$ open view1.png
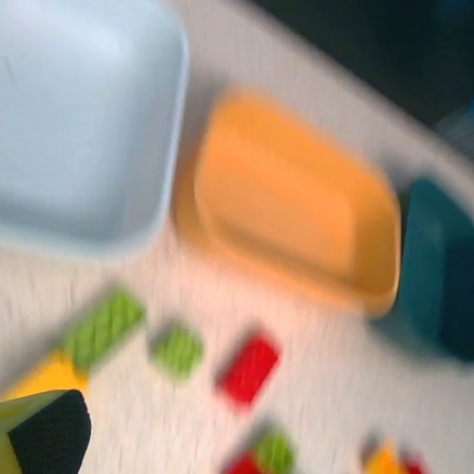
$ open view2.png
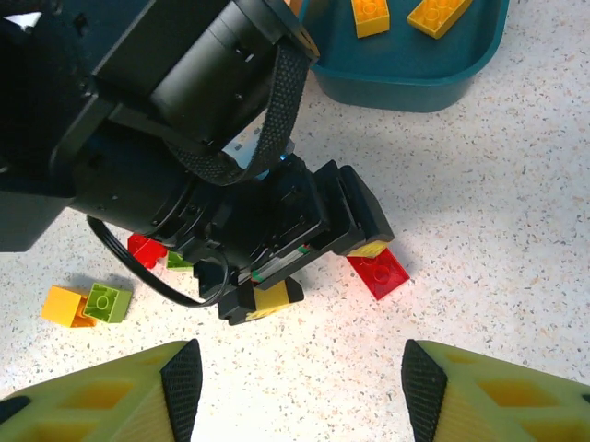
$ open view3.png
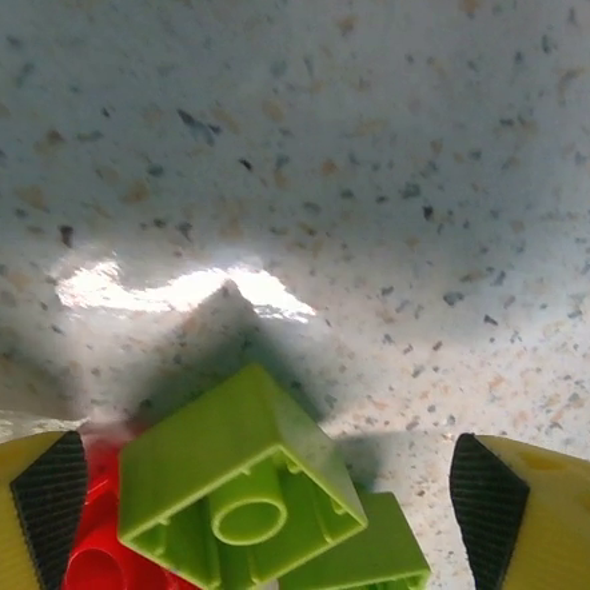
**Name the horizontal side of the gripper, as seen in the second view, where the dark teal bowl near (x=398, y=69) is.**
right

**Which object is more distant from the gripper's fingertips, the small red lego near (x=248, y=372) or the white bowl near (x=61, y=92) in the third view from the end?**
white bowl

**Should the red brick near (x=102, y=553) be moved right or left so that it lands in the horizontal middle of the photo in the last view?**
right

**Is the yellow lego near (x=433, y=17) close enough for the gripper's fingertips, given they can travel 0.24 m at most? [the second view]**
No.

